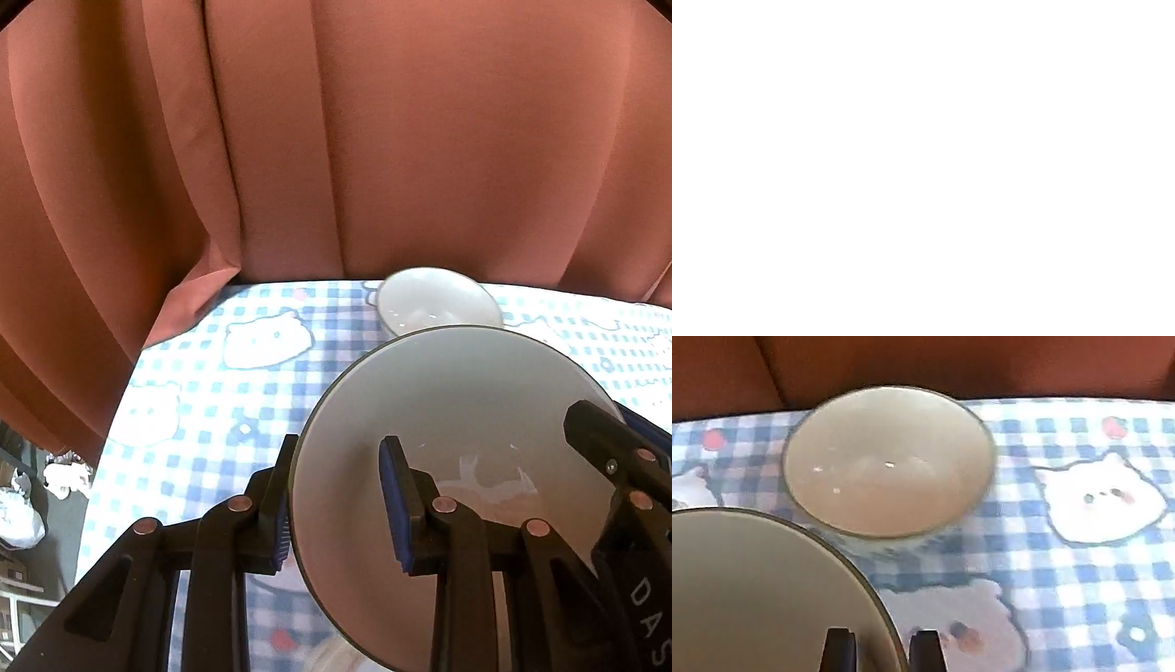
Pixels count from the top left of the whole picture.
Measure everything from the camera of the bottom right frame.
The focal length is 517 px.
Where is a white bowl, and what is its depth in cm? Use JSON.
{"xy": [890, 463], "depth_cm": 34.3}
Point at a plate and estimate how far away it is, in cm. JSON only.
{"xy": [689, 612], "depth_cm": 14.6}
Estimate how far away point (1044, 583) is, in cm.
31.6
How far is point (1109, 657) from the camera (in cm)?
28.1
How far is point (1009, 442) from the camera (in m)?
0.395
